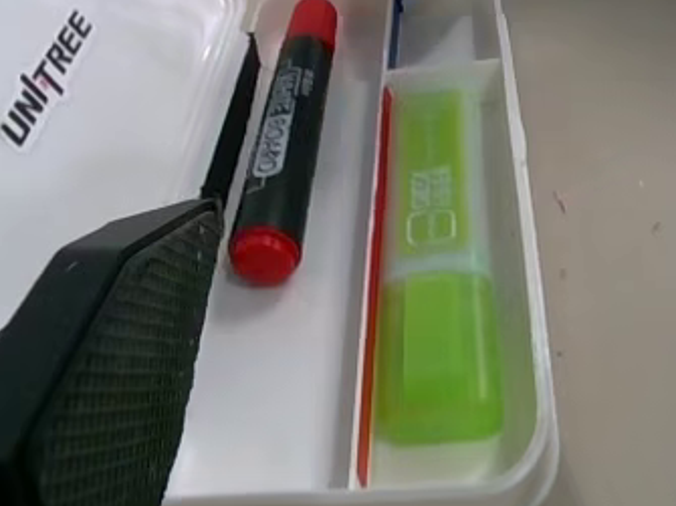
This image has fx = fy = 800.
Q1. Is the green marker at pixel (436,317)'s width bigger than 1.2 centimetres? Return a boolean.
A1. true

